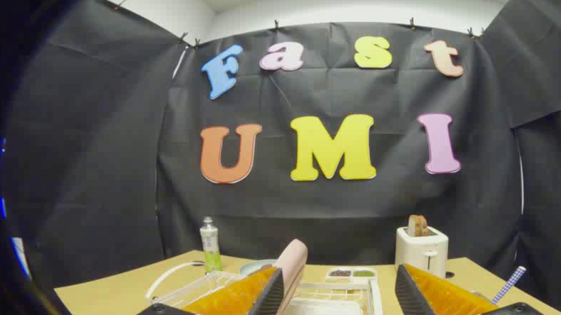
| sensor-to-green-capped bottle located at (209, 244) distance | 68.9 cm. |
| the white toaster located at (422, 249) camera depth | 44.0 cm. |
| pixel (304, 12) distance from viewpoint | 123.3 cm. |
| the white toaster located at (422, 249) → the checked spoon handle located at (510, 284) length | 29.9 cm. |
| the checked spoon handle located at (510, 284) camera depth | 14.6 cm. |
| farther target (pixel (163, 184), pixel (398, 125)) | Pixel (163, 184). |
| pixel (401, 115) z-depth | 88.5 cm. |
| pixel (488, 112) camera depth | 71.8 cm. |
